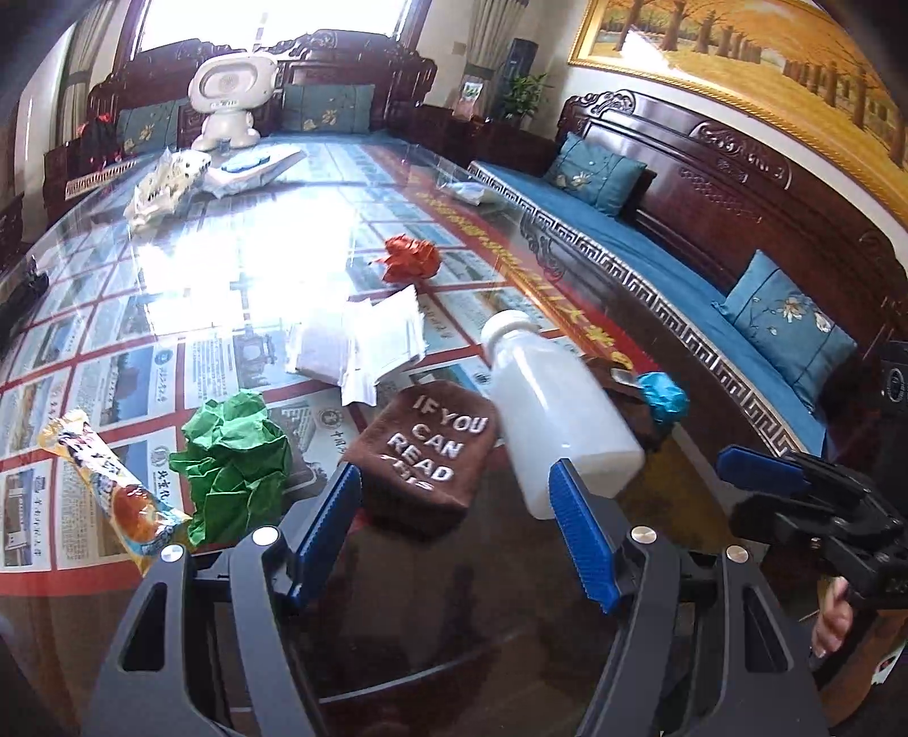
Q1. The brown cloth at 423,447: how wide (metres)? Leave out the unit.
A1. 0.061

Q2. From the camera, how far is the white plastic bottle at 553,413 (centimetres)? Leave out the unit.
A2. 15.4

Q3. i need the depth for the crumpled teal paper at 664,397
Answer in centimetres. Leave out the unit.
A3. 22.8

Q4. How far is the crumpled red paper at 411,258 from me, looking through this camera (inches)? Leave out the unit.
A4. 10.8

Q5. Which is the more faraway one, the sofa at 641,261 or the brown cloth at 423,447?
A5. sofa

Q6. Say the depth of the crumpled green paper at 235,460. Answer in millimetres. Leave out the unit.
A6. 121

